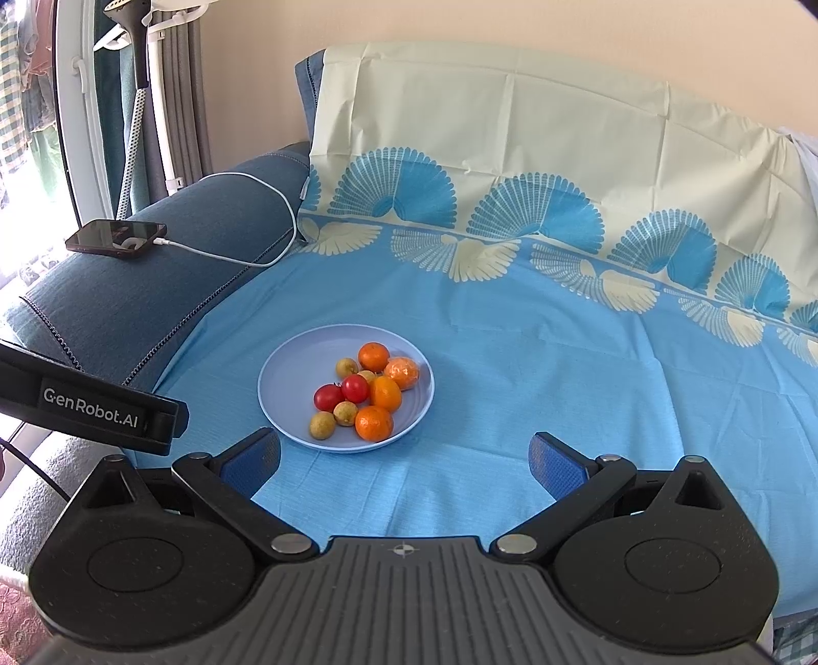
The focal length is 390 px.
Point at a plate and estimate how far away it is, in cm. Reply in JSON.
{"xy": [302, 363], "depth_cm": 45.9}
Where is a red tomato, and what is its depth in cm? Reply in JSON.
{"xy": [327, 396], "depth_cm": 40.0}
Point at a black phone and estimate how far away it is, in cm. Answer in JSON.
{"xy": [117, 239], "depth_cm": 38.3}
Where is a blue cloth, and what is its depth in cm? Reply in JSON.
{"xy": [524, 354], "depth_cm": 50.2}
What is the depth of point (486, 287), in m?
0.626
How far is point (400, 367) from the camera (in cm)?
43.1
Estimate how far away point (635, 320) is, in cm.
56.3
